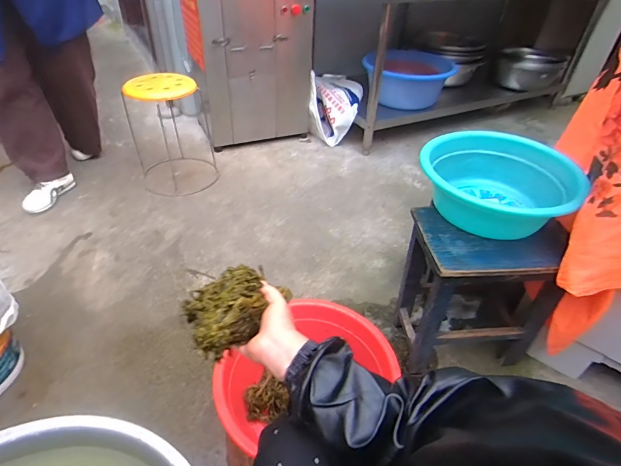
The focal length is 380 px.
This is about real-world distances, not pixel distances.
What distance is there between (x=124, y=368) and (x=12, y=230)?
0.80m

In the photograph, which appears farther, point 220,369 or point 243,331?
point 220,369

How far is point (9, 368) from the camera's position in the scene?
93.5cm

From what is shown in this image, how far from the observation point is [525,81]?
7.965 feet

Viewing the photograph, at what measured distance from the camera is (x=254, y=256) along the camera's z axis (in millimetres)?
1387

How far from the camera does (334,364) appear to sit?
0.48 metres

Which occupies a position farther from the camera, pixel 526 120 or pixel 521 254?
pixel 526 120

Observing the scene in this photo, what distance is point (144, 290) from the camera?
119.4 centimetres

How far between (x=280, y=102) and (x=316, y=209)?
2.251 feet

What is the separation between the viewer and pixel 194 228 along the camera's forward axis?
1.44 m

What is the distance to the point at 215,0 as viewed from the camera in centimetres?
151.3

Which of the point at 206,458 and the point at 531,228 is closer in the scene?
the point at 531,228

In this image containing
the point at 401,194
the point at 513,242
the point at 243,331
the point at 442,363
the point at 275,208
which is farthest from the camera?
the point at 401,194

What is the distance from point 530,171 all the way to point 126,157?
5.380 ft

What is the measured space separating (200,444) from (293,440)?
515 millimetres

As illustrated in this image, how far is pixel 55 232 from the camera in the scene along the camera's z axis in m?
1.39

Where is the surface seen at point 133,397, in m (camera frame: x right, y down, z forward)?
(-0.433, 0.405, 0.934)

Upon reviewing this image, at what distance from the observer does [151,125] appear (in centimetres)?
203.0

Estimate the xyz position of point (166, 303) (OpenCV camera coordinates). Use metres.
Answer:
(-0.438, 0.215, 1.162)

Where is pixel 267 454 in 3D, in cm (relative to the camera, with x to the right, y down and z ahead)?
(-5.2, 26.9, 46.3)

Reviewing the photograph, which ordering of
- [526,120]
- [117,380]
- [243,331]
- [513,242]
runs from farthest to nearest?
[526,120] > [117,380] > [513,242] > [243,331]

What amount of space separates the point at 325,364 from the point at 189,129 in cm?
184.4

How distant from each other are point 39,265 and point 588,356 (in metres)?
1.65
